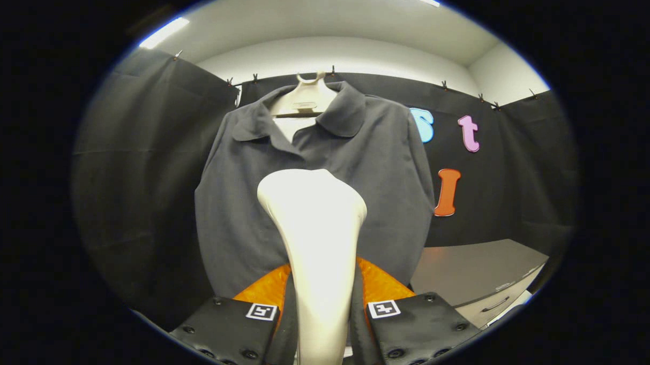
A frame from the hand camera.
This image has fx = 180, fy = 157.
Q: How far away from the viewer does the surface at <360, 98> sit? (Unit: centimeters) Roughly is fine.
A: 31 centimeters.
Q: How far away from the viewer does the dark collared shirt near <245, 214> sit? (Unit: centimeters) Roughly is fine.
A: 30 centimeters.
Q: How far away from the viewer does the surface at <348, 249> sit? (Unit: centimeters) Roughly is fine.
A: 11 centimeters.
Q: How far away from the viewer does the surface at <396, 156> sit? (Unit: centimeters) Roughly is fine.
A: 29 centimeters.
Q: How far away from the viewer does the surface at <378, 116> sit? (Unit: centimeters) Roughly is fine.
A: 31 centimeters.
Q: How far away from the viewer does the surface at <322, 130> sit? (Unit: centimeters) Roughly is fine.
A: 31 centimeters.
